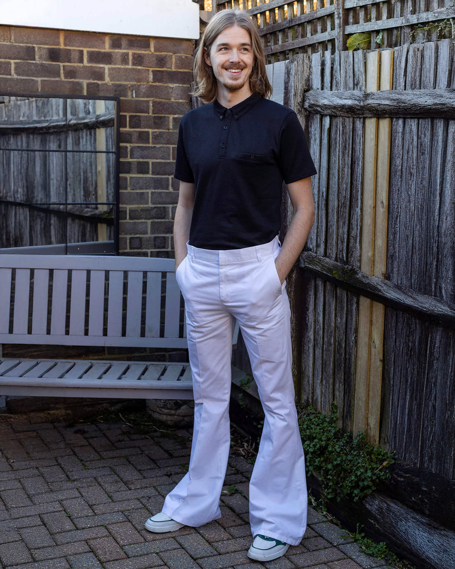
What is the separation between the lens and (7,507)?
3.58 metres

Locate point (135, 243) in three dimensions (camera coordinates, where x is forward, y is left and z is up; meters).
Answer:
(5.14, 0.68, 0.31)

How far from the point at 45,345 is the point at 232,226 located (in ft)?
8.76

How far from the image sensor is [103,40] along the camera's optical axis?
4879 mm

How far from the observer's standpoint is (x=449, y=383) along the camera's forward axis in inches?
112

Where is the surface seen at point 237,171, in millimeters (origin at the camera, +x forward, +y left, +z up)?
(2936, -42, 478)

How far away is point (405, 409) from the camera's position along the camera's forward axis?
121 inches

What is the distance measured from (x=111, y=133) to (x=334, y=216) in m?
2.18

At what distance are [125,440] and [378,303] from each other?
2.14 meters

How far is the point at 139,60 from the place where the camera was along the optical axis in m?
4.97

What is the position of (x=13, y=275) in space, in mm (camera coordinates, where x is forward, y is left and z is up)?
(4742, 1461, 63)

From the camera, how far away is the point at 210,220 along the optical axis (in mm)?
3023

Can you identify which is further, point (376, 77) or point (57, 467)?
point (57, 467)

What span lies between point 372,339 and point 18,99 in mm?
3024

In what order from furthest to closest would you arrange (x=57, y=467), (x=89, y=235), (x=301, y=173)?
(x=89, y=235), (x=57, y=467), (x=301, y=173)

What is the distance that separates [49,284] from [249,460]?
1.98 metres

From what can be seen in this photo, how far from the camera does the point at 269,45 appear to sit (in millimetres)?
7621

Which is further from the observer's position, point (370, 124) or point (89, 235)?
point (89, 235)

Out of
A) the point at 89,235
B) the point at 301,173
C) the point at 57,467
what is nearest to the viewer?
the point at 301,173

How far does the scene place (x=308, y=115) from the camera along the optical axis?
3.65 meters

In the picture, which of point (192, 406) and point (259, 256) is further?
point (192, 406)

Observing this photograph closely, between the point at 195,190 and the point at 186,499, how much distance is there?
1.48 m

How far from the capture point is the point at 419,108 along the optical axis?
2.84m
